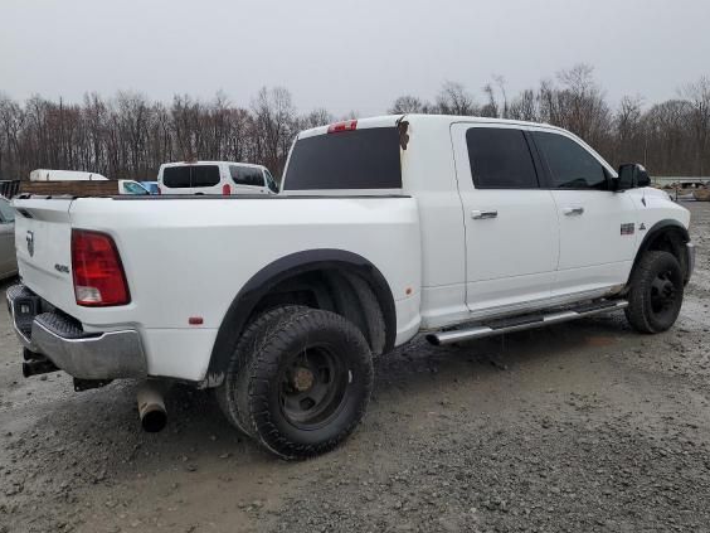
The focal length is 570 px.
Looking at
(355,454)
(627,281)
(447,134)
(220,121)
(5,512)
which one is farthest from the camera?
(220,121)

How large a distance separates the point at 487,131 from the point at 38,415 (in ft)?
12.5

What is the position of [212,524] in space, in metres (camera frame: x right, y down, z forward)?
(-0.67, 1.21, 2.67)

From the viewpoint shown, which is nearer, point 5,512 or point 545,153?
point 5,512

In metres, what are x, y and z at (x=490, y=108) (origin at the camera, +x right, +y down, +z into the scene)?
(13.95, -16.21, 59.00)

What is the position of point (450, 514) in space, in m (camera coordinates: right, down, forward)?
(0.45, 1.17, 2.69)

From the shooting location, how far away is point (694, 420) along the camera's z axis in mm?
3640

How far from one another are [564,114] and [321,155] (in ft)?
191

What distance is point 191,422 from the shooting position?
3775 mm

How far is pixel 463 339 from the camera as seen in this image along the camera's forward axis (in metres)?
3.96

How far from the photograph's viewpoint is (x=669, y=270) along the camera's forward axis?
18.2 ft

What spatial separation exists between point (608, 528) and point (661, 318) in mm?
3619

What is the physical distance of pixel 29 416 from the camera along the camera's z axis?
13.0 feet

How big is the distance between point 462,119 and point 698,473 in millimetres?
2681

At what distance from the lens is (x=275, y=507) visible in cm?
280

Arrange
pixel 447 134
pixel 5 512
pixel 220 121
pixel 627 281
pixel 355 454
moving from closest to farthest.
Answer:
pixel 5 512 → pixel 355 454 → pixel 447 134 → pixel 627 281 → pixel 220 121

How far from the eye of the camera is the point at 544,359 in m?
4.95

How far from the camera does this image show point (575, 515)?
2.64m

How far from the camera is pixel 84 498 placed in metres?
2.90

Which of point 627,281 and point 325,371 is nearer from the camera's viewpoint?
point 325,371

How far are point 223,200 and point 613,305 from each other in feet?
12.1

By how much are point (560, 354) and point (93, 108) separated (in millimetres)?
69305

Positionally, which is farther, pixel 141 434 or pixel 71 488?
pixel 141 434
